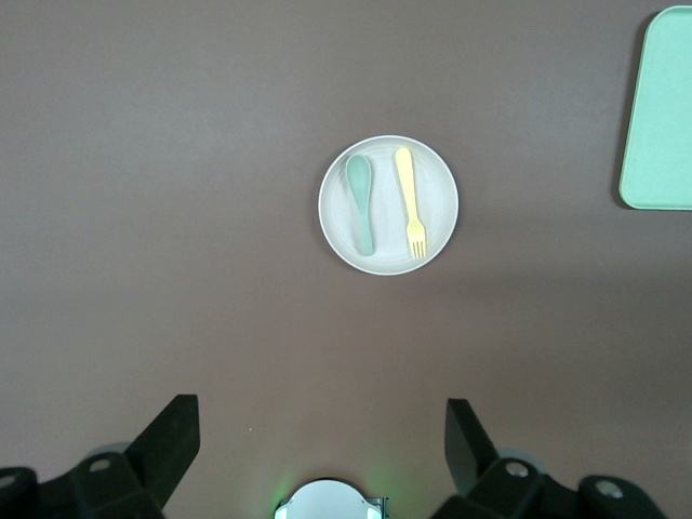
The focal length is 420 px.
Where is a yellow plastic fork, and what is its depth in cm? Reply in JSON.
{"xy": [404, 162], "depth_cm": 59.9}
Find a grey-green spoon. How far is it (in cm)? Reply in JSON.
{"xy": [359, 175], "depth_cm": 60.3}
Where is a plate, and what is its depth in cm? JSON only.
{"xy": [436, 188], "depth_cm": 61.2}
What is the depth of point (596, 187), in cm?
61.2
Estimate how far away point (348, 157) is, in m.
0.61
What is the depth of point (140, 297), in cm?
65.6
